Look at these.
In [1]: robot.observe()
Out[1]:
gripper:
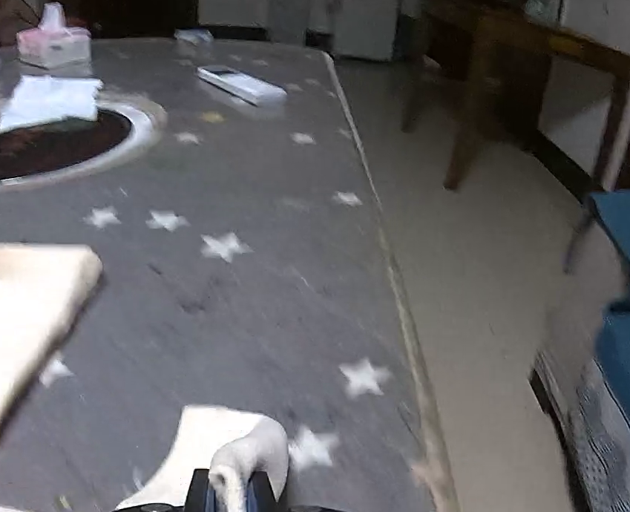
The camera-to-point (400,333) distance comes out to 0.302 metres.
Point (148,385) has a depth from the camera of 0.240 metres.
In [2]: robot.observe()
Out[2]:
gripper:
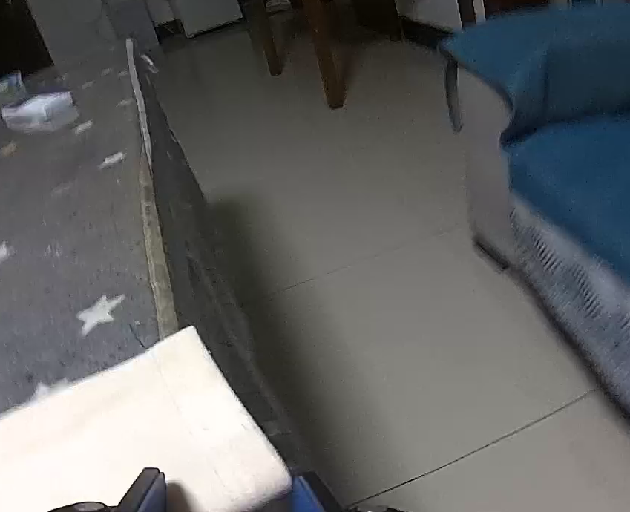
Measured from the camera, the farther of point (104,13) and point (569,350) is point (104,13).
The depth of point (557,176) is 0.841 metres.
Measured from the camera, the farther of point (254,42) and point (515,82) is point (254,42).
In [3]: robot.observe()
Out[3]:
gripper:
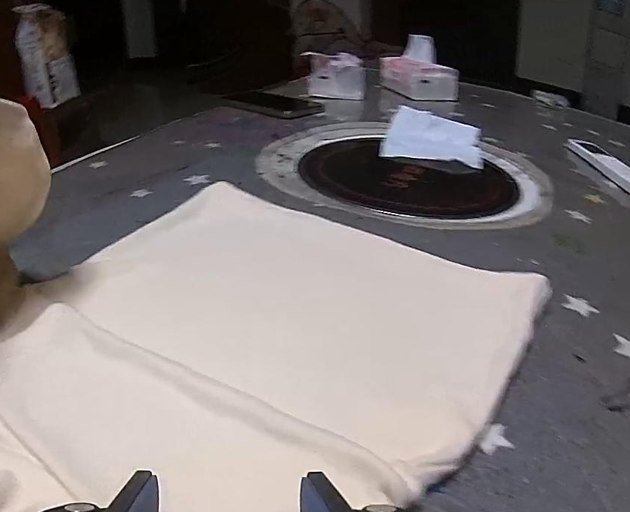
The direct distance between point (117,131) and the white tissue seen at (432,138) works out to 2.916 metres.
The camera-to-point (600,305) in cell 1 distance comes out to 1.006 metres.
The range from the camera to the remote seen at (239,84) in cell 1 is 0.674 metres.
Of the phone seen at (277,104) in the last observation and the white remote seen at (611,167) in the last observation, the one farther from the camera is the phone.
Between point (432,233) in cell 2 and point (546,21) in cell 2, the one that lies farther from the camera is point (432,233) in cell 2.
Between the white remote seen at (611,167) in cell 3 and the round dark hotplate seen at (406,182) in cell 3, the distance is 0.290 metres.
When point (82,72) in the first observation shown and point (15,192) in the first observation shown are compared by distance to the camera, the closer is point (15,192) in the first observation shown.
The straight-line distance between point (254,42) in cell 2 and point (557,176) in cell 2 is 3.178 metres.
